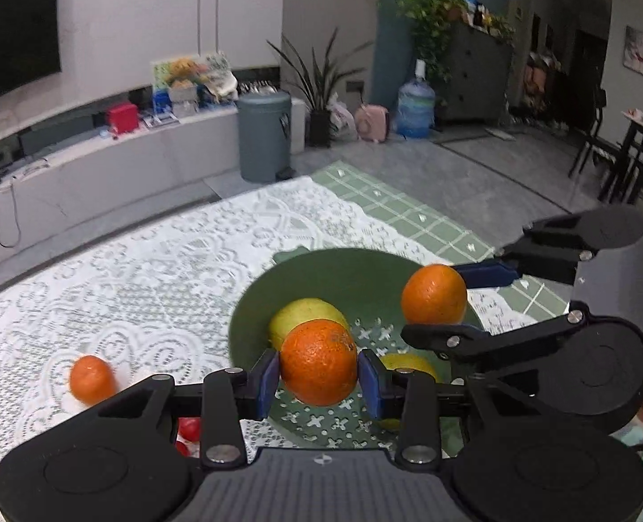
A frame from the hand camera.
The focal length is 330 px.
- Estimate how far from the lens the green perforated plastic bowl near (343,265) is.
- 0.315 m
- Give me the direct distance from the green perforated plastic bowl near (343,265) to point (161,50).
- 1.624 m
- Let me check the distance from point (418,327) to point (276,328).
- 0.130 m
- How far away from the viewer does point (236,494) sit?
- 0.047 m
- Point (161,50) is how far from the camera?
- 1.260 m
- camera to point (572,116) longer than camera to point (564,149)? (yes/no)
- yes
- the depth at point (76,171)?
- 1.102 m
